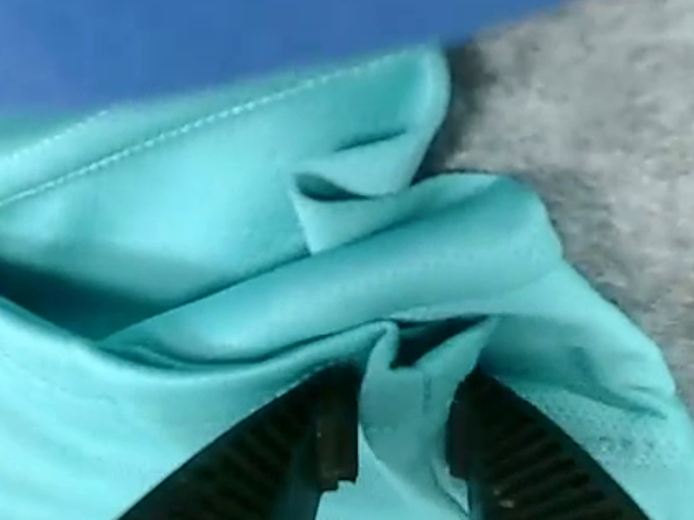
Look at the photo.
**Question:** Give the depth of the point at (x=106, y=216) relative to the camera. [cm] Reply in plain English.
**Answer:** Relative to the camera, the point at (x=106, y=216) sits at a depth of 13 centimeters.

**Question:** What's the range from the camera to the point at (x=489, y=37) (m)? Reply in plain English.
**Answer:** In camera coordinates, the point at (x=489, y=37) has a depth of 0.09 meters.

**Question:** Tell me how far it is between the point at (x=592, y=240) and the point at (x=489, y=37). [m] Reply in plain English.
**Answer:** Taking depth into account, the point at (x=592, y=240) and the point at (x=489, y=37) are 0.03 meters apart.

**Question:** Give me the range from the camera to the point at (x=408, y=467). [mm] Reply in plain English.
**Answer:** The camera is separated from the point at (x=408, y=467) by 133 millimeters.

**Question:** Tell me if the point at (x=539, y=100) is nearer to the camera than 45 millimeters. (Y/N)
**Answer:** N

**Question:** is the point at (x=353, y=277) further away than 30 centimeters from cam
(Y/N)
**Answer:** N

